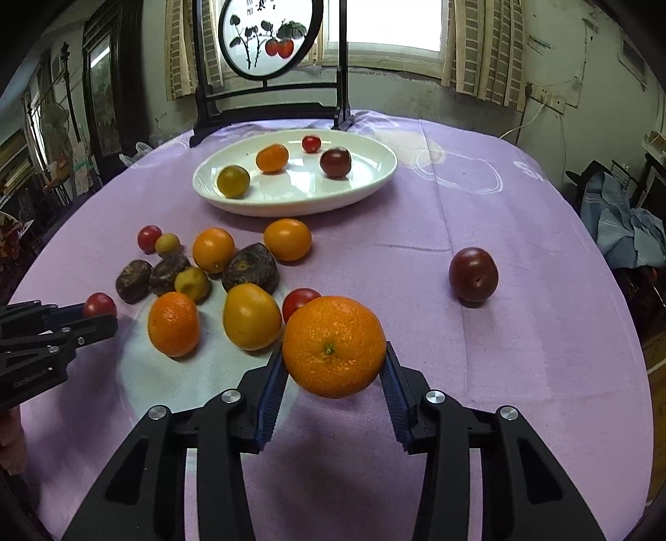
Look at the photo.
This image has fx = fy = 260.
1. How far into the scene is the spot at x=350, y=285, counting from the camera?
19.5 cm
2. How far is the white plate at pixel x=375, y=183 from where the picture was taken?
22.9 cm
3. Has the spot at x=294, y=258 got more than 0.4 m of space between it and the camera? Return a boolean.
false
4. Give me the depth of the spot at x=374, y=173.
29.8 cm
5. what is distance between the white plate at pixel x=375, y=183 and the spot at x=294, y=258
10.7 cm
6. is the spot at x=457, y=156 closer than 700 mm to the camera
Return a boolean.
true
